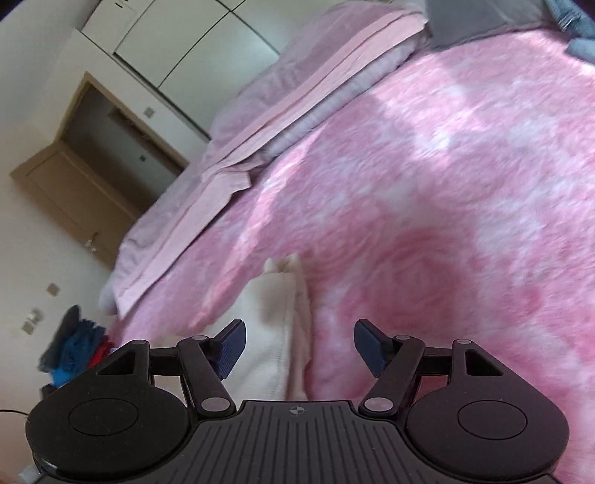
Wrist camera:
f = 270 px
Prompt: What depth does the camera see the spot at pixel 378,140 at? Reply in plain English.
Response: About 0.4 m.

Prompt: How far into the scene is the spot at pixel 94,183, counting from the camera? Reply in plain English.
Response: About 2.1 m.

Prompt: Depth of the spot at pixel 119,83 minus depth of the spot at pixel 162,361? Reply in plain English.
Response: My estimate is 1.6 m.

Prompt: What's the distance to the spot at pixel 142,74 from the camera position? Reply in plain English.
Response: Maybe 1.7 m.

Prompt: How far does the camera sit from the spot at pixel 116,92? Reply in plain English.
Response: About 1.7 m.

